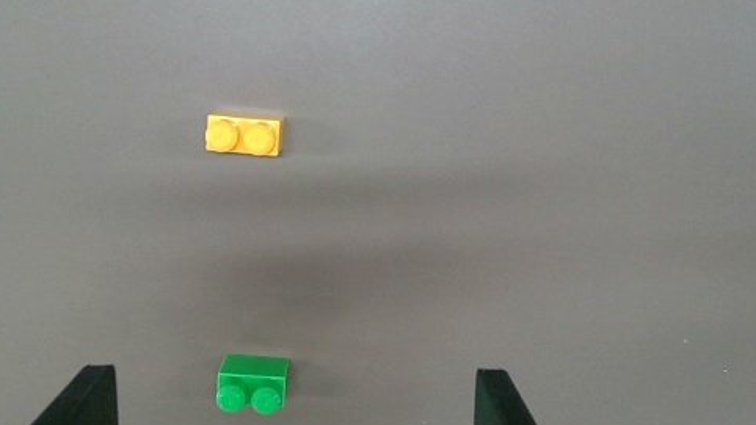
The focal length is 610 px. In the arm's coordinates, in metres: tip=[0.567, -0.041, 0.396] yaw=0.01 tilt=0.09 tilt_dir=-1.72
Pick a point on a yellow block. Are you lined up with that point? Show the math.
Yellow block: pixel (232, 134)
Spot straight below the gripper: (332, 142)
Error right in the image ≈ -0.084 m
Error up in the image ≈ 0.017 m
Image right, in the arm's axes = (cos(yaw), sin(yaw)) = (cos(0.01), sin(0.01)) = (1.000, 0.010)
Image up, in the arm's axes = (-sin(yaw), cos(yaw)) = (-0.010, 1.000)
Move = error right * image right + error up * image up = -0.084 * (1.000, 0.010) + 0.017 * (-0.010, 1.000) = (-0.084, 0.016) m
Target = tip + move = (0.567, -0.041) + (-0.084, 0.016) = (0.483, -0.025) m
Distance to move = sqrt((-0.084)^2 + 0.016^2) = 0.086 m
Lined up (within 0.02 m)? 0.086 >= 0.02, so no
